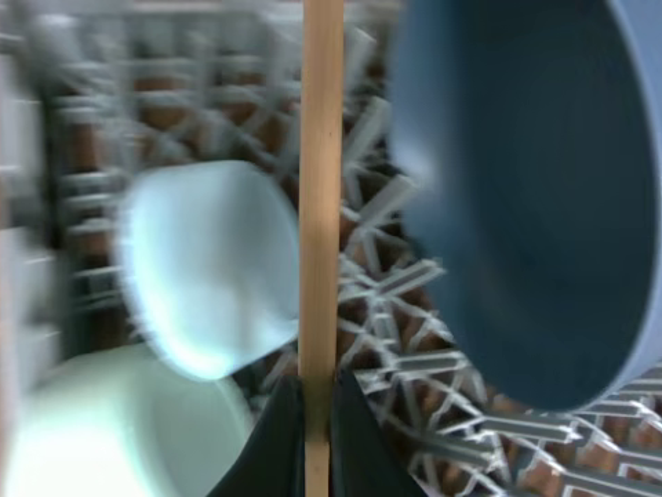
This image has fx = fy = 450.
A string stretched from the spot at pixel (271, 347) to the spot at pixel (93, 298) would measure 12.8 centimeters.
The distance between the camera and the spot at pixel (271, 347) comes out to 23.2 centimeters.
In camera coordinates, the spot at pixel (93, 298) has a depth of 27.4 centimeters.
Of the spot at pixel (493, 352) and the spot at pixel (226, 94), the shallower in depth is the spot at pixel (493, 352).
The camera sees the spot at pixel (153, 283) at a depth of 19.4 centimeters.
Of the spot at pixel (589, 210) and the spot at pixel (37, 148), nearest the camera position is the spot at pixel (589, 210).
